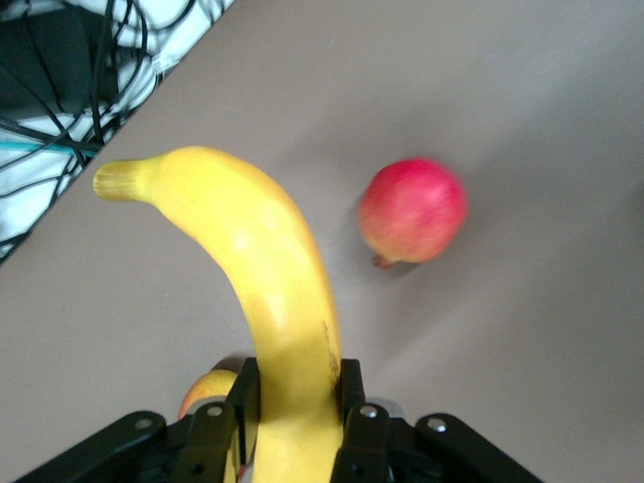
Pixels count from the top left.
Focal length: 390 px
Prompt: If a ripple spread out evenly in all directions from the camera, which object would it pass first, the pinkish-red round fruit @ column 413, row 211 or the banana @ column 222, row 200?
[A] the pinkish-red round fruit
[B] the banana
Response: B

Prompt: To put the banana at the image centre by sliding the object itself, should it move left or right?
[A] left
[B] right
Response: B

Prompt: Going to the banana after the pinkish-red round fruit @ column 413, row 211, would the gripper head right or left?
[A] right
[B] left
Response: B

